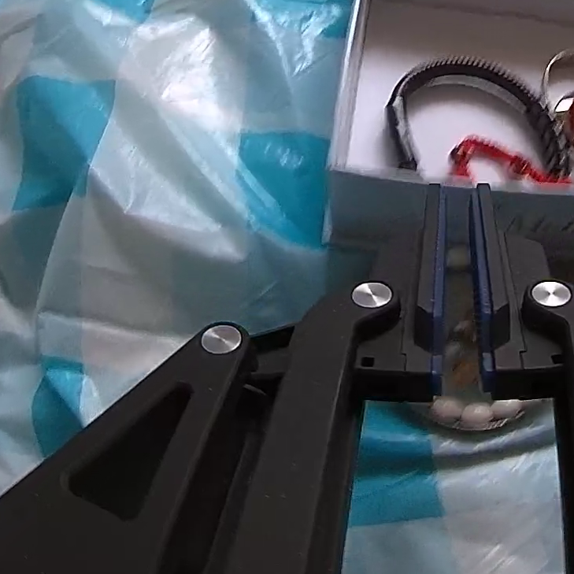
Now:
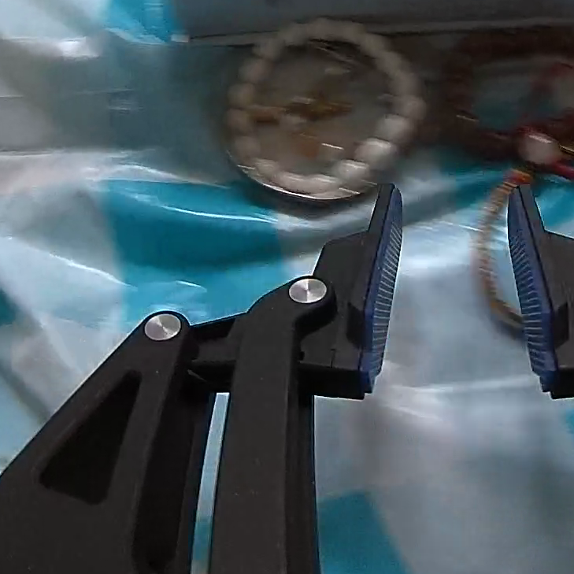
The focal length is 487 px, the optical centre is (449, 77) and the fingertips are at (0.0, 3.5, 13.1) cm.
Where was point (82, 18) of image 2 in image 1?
[214, 198]
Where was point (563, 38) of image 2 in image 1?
out of view
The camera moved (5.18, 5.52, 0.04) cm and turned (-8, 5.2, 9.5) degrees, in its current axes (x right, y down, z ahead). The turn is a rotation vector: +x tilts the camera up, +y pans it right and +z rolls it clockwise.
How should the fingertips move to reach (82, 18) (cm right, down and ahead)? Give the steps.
In image 1: (214, 198)
Lens distortion: too large to triangulate
Depth ≈ 14.0 cm
Right of the camera ≈ -13.5 cm
Down from the camera ≈ -2.1 cm
From the fingertips = (right, down, depth) - fingertips = (-13.5, -2.1, 14.0) - (0.0, 3.5, 13.1) = (-13.5, -5.6, 0.9) cm
Would closing now pinch that exact spot? no
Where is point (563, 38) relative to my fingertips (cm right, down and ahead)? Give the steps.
In image 1: out of view, so can't triangulate
Depth ≈ 19.4 cm
Right of the camera = (x - centre x) × depth / focal length = (563 - 449) × 19.4 / 487 = 4.5 cm
Down from the camera = (y - centre y) × depth / focal length = (38 - 77) × 19.4 / 487 = -1.6 cm
From the fingertips = (right, down, depth) - fingertips = (4.5, -1.6, 19.4) - (0.0, 3.5, 13.1) = (4.5, -5.1, 6.3) cm
Would closing now pinch that exact spot? no
